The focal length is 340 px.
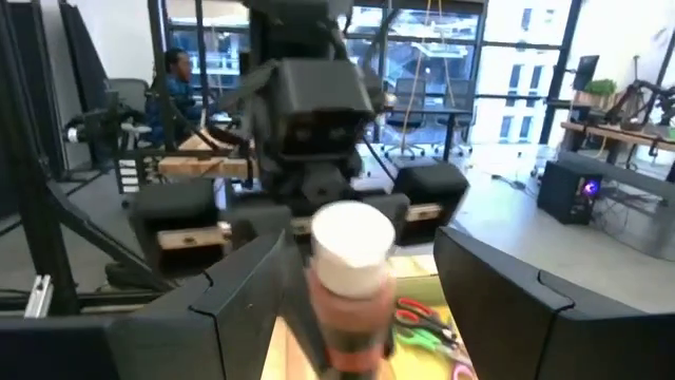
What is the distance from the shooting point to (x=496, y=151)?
186.21 inches

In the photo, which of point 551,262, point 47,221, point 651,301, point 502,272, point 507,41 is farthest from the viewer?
point 507,41

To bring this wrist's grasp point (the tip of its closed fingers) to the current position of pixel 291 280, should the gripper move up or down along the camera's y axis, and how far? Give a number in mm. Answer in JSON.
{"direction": "down", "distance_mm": 24}

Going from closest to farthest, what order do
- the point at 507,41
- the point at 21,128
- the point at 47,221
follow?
the point at 21,128
the point at 47,221
the point at 507,41

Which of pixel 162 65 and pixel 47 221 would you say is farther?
pixel 162 65

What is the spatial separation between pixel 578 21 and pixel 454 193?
5521 millimetres

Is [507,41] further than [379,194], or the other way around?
[507,41]

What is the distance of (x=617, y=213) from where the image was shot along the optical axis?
2.98 meters

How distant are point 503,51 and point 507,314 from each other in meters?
5.39

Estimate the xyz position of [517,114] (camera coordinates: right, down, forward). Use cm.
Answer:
(253.8, -101.2, 477.8)

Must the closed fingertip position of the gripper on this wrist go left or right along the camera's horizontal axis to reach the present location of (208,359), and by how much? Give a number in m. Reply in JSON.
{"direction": "left", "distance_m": 0.031}

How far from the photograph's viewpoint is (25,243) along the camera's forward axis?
230.4 cm

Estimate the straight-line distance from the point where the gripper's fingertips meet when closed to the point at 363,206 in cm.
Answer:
2.3

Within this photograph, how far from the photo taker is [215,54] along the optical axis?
428.0 cm

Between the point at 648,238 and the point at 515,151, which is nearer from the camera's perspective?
the point at 648,238

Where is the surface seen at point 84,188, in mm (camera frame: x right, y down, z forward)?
(-2404, 12, 3282)

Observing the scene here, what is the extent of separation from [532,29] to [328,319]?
558.4 centimetres

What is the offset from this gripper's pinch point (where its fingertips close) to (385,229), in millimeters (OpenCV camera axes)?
(7, -4, 10)

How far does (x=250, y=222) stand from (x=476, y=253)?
0.357 ft

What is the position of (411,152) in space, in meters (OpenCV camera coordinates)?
(1.083, -0.490, 4.884)

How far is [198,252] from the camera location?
18.7cm

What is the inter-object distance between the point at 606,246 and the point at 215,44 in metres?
4.56

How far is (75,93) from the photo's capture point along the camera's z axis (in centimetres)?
341.4

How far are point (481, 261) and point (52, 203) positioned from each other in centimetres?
62.4

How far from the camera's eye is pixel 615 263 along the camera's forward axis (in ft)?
8.22

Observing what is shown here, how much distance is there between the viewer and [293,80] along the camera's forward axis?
162mm

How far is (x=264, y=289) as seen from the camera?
84mm
